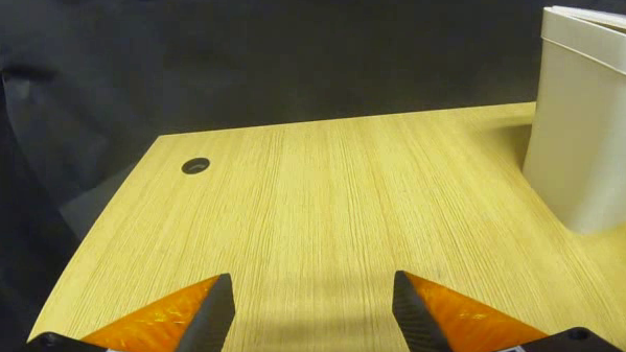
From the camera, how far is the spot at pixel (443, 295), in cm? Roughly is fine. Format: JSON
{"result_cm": 12}
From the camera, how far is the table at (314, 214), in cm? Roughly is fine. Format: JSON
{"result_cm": 39}
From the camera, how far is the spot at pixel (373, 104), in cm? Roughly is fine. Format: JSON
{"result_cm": 56}
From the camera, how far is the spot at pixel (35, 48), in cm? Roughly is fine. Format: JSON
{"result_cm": 39}
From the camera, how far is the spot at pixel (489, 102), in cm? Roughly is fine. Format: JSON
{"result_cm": 56}
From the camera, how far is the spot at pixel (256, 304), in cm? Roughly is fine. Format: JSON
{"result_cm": 29}
